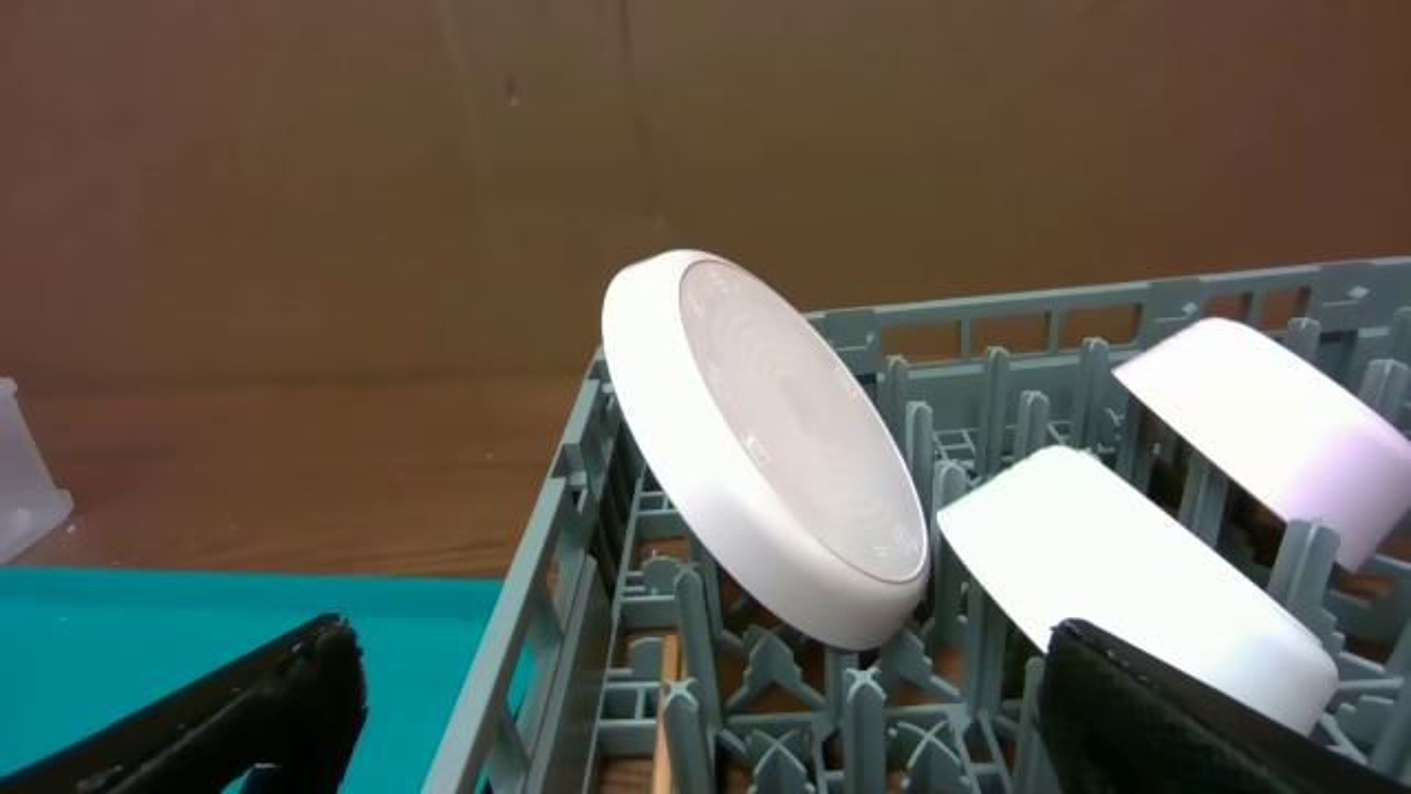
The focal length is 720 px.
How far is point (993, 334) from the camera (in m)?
0.448
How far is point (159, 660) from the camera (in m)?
0.372
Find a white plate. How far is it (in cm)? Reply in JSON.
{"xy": [757, 426], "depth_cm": 24.2}
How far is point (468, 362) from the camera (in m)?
0.681
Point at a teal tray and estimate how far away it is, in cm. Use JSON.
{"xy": [115, 636], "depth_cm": 39.4}
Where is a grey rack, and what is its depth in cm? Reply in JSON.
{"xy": [977, 409], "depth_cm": 43.9}
